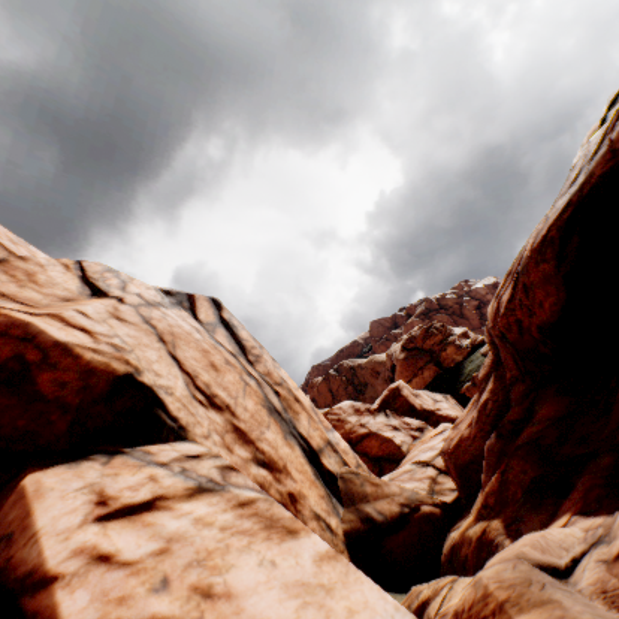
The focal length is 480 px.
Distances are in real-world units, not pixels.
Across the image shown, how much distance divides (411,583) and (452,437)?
502 centimetres

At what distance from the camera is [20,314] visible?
34.0 ft

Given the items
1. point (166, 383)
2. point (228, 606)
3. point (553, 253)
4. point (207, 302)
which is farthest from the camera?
point (207, 302)

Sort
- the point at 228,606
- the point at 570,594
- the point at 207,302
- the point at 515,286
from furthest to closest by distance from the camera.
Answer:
1. the point at 207,302
2. the point at 515,286
3. the point at 228,606
4. the point at 570,594

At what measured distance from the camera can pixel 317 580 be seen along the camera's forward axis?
6.77m

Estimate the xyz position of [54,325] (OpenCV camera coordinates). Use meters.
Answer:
(-5.75, 0.38, 10.65)

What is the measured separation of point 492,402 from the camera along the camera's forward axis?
48.5 ft

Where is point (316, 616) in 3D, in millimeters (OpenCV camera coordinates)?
(79, 3999, 6134)

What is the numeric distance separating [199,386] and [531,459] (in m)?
8.91

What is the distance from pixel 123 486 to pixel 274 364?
40.2ft

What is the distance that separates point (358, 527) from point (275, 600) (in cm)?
988

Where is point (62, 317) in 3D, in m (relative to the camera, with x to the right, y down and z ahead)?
(-5.85, 0.22, 11.16)

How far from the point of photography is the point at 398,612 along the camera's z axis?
6.35 m

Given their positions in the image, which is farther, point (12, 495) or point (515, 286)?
point (515, 286)

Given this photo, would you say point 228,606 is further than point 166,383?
No

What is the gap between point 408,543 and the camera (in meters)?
15.3

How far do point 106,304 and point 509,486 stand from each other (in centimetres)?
1122

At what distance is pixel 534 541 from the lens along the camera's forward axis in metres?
4.59

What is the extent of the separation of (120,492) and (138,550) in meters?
1.61

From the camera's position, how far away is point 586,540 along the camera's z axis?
4730 millimetres

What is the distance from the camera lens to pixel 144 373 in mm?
11605

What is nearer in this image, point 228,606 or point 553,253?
point 228,606

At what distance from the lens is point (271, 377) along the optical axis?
18848mm
